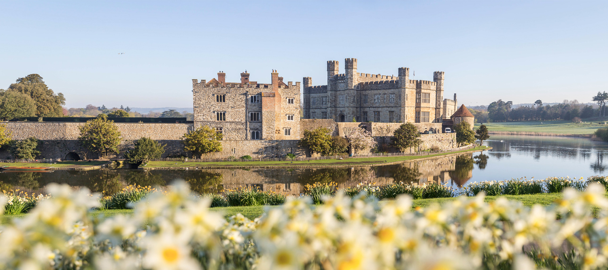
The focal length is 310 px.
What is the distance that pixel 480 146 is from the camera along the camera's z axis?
174ft

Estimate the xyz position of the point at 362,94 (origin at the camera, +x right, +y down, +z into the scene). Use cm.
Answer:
(927, -644, 5003)

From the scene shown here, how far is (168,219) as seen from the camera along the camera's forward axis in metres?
2.19

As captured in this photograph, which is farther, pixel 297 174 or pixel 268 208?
pixel 297 174

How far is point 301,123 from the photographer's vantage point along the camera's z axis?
41688mm

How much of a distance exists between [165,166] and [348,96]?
28885mm

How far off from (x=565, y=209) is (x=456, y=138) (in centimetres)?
5266

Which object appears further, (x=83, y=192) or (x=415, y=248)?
(x=83, y=192)

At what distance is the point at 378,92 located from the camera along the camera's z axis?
4862 centimetres

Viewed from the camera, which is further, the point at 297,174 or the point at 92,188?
the point at 297,174

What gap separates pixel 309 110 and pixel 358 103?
8.99 metres

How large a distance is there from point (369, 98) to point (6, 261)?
49424 millimetres

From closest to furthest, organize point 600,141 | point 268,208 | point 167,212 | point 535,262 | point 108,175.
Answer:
point 167,212
point 268,208
point 535,262
point 108,175
point 600,141

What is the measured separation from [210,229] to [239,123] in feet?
124

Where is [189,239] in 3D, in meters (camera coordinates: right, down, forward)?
(-0.78, 0.71, 2.14)

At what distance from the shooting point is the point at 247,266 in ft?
10.1

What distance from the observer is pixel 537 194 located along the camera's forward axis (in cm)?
1283

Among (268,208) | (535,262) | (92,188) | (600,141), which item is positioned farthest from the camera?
(600,141)

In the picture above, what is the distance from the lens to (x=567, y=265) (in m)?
3.73

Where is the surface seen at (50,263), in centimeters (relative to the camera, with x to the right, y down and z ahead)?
(-232, 118, 288)

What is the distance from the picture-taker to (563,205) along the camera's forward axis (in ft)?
7.99

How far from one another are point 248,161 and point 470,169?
2394cm

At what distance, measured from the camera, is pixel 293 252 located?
177 cm
